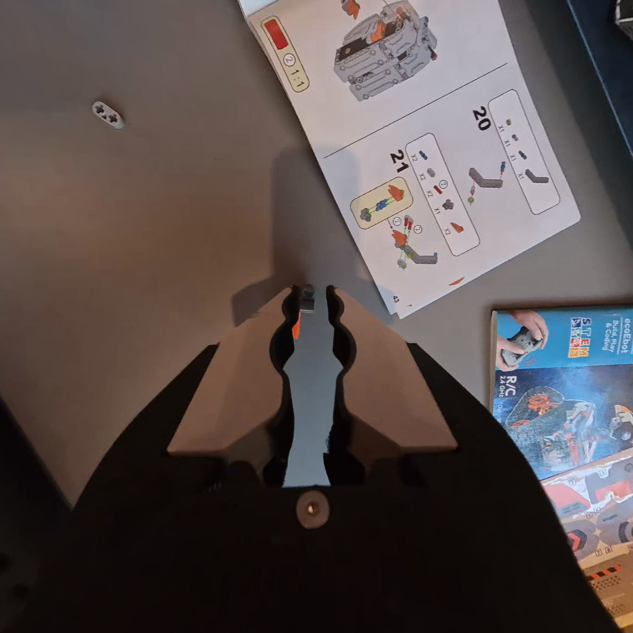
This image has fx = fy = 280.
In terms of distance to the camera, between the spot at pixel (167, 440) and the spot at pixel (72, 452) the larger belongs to the spot at pixel (72, 452).
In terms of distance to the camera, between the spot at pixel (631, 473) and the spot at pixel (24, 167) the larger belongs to the spot at pixel (631, 473).
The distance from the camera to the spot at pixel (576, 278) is 17 centimetres.
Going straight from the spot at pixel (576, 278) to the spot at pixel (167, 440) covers 23 centimetres.
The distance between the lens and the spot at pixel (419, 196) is 16 centimetres.
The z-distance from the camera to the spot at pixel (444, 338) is 18 centimetres.
